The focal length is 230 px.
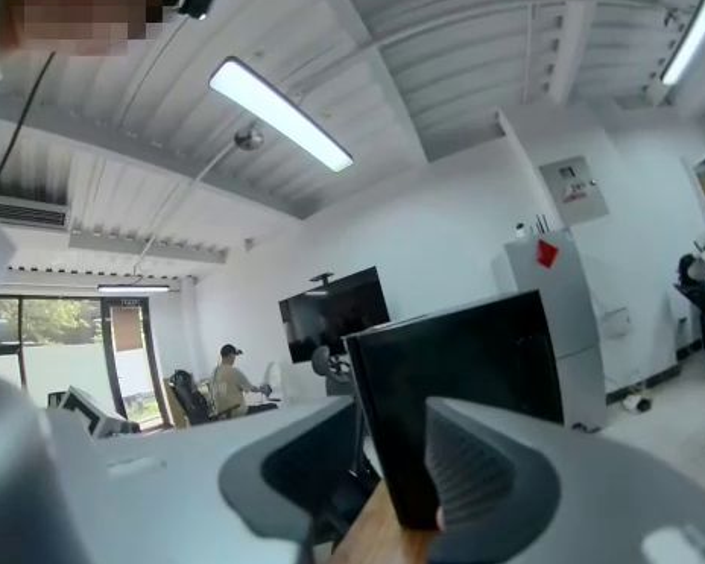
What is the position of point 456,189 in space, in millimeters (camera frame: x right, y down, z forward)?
(1001, -931, 2012)

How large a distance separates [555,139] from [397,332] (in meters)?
2.408

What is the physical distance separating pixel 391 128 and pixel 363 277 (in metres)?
1.408

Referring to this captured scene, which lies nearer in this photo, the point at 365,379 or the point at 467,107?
the point at 365,379

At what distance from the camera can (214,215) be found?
8.939ft

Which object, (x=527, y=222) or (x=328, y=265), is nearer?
(x=527, y=222)

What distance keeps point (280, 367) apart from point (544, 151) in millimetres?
3796

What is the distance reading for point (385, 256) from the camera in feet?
7.669

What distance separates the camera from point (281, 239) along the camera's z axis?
124.38 inches

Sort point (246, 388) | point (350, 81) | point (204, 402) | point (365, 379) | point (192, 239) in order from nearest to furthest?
point (365, 379), point (350, 81), point (204, 402), point (246, 388), point (192, 239)

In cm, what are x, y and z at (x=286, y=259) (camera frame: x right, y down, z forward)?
(-89.1, -30.7, 306.3)

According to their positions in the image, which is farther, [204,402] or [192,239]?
[192,239]

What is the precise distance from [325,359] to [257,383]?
9.151 ft

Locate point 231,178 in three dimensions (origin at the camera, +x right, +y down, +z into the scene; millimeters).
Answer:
(-1247, -1043, 2142)

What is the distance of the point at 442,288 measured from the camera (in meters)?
2.007

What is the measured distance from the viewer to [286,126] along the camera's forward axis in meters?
1.304

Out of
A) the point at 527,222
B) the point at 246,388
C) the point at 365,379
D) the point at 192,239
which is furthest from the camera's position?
the point at 192,239

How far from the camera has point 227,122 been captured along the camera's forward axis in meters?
1.543

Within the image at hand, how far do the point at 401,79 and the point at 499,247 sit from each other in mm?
1621

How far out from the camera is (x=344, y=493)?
33.79 inches

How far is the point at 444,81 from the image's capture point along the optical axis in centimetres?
141.9

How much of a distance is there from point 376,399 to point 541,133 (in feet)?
8.267

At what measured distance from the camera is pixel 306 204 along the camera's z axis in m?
2.947
